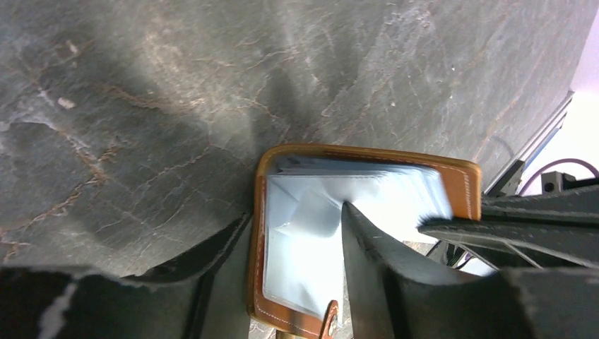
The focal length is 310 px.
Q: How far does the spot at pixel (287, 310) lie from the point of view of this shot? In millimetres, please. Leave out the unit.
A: 127
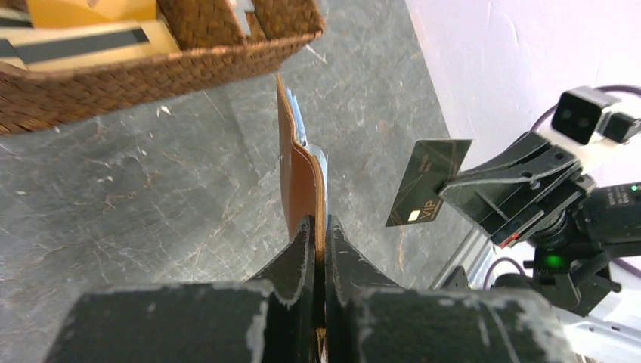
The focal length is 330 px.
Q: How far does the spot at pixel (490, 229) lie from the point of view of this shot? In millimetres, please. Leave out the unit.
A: 301
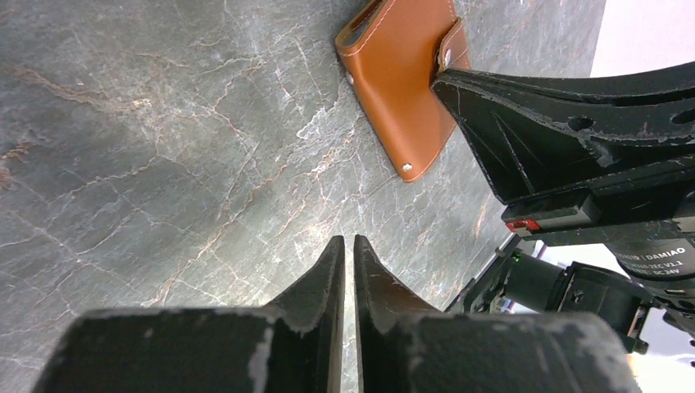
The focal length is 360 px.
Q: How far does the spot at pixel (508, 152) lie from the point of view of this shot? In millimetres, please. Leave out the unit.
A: 186
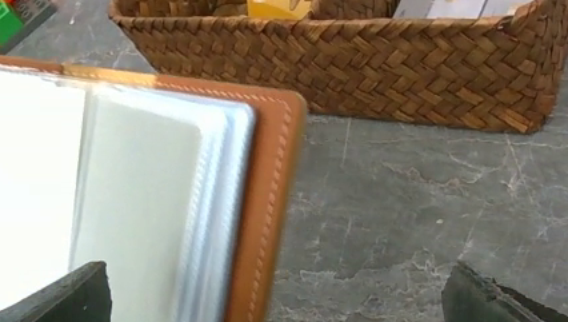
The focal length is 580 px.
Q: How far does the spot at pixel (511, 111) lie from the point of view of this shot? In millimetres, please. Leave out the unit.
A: 288
